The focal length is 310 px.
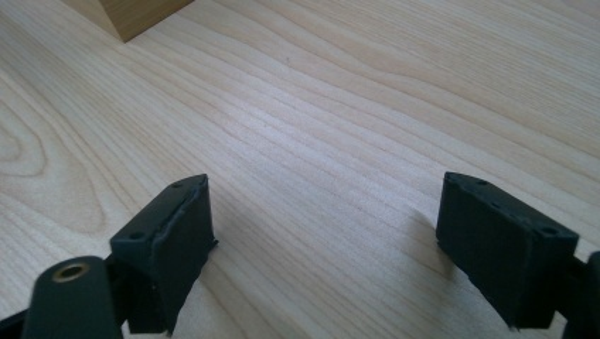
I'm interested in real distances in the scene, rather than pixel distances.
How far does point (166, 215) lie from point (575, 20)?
0.210 meters

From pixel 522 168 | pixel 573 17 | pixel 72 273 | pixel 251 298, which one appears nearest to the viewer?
pixel 72 273

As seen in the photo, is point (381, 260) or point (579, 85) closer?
point (381, 260)

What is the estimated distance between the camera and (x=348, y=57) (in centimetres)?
14.5

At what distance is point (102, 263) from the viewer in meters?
0.057

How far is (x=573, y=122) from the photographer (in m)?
0.125

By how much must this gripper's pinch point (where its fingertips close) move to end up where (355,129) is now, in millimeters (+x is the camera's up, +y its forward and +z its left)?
(23, 11, -14)

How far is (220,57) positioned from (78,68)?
0.065 meters

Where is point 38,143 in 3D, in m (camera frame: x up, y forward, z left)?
(0.010, 0.121, 0.103)

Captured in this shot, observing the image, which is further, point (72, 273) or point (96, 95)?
point (96, 95)

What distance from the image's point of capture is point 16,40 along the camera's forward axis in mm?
151

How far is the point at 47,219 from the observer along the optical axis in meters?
0.105

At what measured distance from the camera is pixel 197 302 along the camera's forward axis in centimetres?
9.2

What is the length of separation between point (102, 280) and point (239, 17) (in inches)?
5.72

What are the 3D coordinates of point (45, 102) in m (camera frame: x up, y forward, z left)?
(0.029, 0.131, 0.109)

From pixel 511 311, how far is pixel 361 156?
67 millimetres

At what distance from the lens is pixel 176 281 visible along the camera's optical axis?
66 mm

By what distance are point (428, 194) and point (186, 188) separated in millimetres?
81

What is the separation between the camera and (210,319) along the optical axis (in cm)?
9.0

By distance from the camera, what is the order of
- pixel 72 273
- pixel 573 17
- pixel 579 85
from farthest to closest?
pixel 573 17, pixel 579 85, pixel 72 273

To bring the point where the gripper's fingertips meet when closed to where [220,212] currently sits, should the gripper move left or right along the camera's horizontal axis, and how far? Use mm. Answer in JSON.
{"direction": "left", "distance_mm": 36}

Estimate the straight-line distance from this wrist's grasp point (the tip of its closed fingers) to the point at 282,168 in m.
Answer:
0.017

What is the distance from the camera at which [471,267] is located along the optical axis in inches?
2.92

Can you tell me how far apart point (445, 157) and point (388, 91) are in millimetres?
38

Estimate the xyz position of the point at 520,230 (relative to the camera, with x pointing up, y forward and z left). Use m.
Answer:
(-0.012, 0.060, -0.043)

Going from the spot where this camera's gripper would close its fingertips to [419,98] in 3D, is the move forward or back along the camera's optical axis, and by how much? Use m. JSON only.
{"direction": "forward", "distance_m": 0.019}
